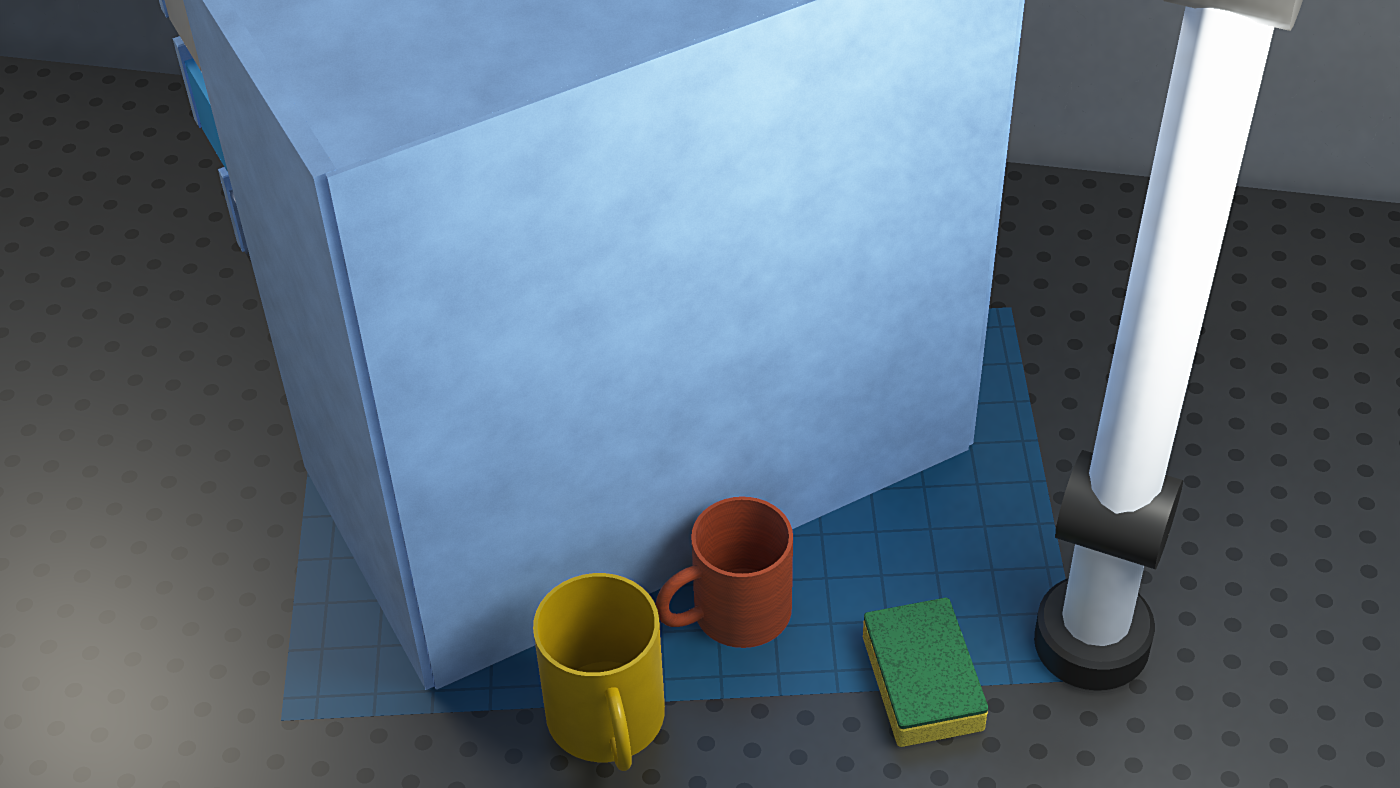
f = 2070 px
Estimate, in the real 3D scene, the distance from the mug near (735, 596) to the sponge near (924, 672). 0.15 m
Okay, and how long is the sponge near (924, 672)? 0.10 m
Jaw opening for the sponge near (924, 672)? 0.07 m
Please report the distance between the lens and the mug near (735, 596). 1.50 m
